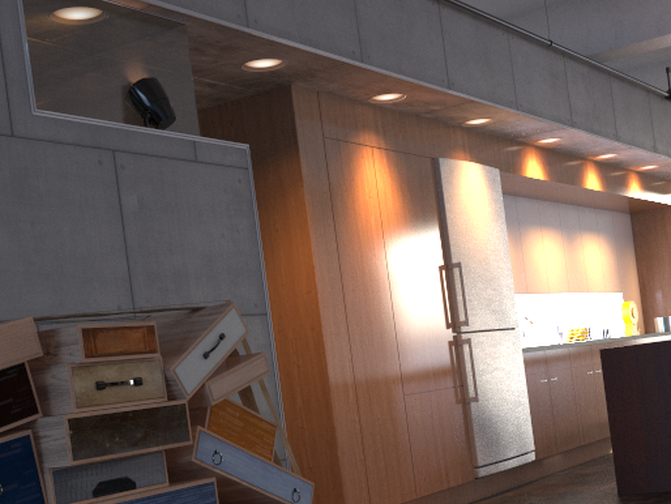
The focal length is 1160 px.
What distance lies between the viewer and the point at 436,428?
764cm

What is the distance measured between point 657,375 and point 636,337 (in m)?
3.98

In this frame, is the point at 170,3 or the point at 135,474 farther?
the point at 170,3

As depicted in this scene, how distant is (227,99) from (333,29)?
3.14 ft

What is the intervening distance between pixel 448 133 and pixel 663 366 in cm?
241

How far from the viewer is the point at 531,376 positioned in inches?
353

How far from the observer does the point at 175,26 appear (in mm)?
5581

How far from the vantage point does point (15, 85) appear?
460 centimetres

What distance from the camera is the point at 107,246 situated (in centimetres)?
483

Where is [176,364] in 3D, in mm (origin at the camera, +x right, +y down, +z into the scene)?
(-518, 374, 3882)

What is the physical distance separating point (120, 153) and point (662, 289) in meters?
9.01

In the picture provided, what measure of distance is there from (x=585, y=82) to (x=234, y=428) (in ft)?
20.3

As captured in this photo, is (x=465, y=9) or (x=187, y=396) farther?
(x=465, y=9)

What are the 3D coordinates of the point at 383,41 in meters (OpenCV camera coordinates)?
(0.28, -1.22, 6.90)

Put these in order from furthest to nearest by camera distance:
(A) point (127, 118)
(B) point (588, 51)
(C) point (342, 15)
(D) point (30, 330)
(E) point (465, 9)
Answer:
1. (B) point (588, 51)
2. (E) point (465, 9)
3. (C) point (342, 15)
4. (A) point (127, 118)
5. (D) point (30, 330)

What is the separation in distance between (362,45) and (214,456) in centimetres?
332

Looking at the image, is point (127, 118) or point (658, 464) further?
point (658, 464)

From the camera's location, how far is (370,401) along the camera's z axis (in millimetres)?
7047

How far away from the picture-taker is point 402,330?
24.6 feet

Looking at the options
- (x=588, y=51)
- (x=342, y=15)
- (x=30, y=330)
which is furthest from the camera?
(x=588, y=51)

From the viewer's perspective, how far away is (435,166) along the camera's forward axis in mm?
8206

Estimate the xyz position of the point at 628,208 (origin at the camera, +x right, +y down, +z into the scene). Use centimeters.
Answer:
(318, -49, 1243)

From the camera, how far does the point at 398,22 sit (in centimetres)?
709
